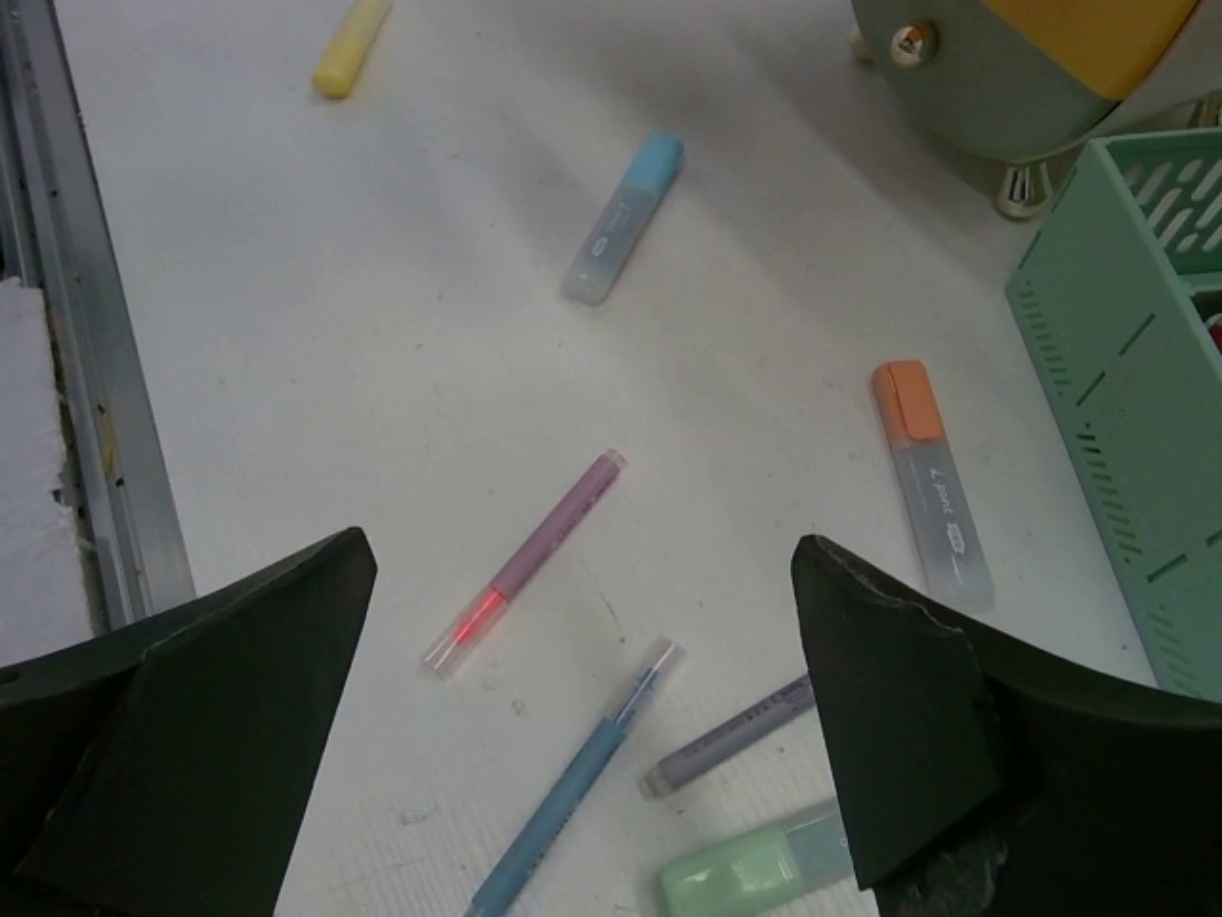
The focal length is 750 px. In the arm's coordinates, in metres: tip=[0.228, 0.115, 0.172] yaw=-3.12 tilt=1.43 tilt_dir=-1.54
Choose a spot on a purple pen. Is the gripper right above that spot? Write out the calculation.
Purple pen: pixel (451, 648)
Where the gripper would land: (611, 723)
Gap right in the image ≈ -0.065 m
Gap up in the image ≈ 0.030 m
Image right, in the arm's axes = (cos(yaw), sin(yaw)) = (cos(-3.12), sin(-3.12)) = (-1.000, -0.022)
Image up, in the arm's axes = (-sin(yaw), cos(yaw)) = (0.022, -1.000)
Move = gap right × image right + gap up × image up = -0.065 × (-1.000, -0.022) + 0.030 × (0.022, -1.000) = (0.066, -0.029) m
Goal = tip + move = (0.228, 0.115) + (0.066, -0.029) = (0.294, 0.086) m
Distance to move = √(0.066² + (-0.029)²) = 0.072 m
Lined up (within 0.02 m)? 0.072 ≥ 0.02, so no
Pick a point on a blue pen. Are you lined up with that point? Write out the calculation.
Blue pen: pixel (652, 172)
Where the gripper would land: (611, 723)
Gap right in the image ≈ 0.021 m
Gap up in the image ≈ 0.287 m
Image right, in the arm's axes = (cos(yaw), sin(yaw)) = (cos(-3.12), sin(-3.12)) = (-1.000, -0.022)
Image up, in the arm's axes = (-sin(yaw), cos(yaw)) = (0.022, -1.000)
Move = gap right × image right + gap up × image up = 0.021 × (-1.000, -0.022) + 0.287 × (0.022, -1.000) = (-0.015, -0.287) m
Goal = tip + move = (0.228, 0.115) + (-0.015, -0.287) = (0.213, -0.172) m
Distance to move = √((-0.015)² + (-0.287)²) = 0.287 m
Lined up (within 0.02 m)? 0.287 ≥ 0.02, so no
